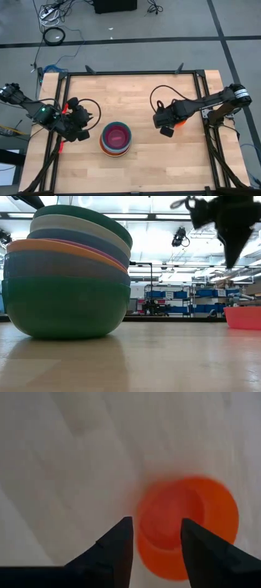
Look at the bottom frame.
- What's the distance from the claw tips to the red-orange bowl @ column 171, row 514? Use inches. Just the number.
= 5.9
